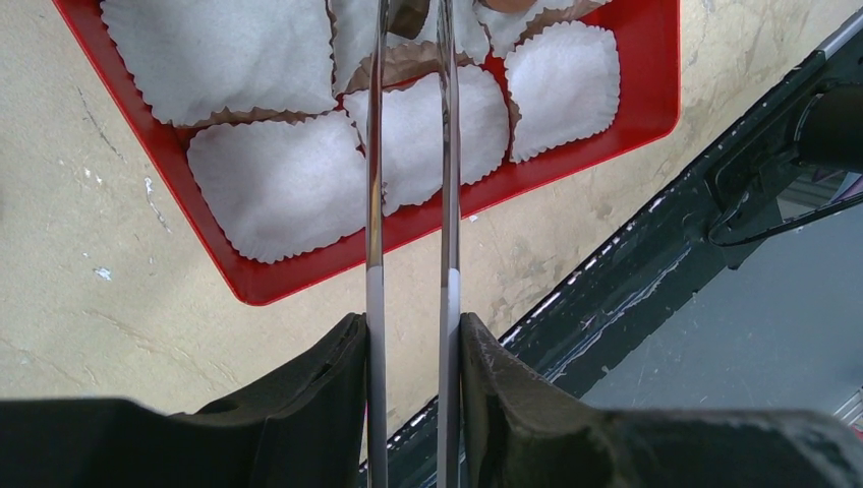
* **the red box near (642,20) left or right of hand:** right
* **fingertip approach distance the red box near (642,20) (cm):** 17
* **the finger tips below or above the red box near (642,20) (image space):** below
